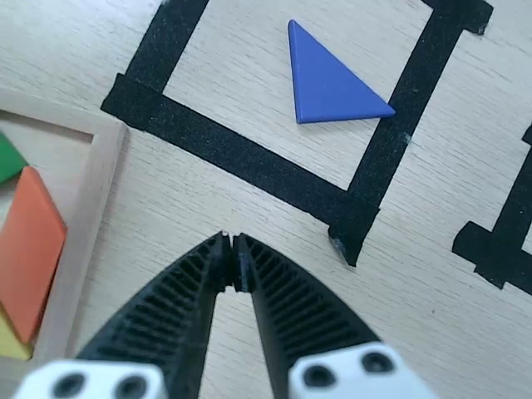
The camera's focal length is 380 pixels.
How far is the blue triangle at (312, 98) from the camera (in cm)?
17.7
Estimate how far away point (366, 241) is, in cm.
18.7
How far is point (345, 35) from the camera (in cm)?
18.7
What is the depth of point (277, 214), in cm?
18.2
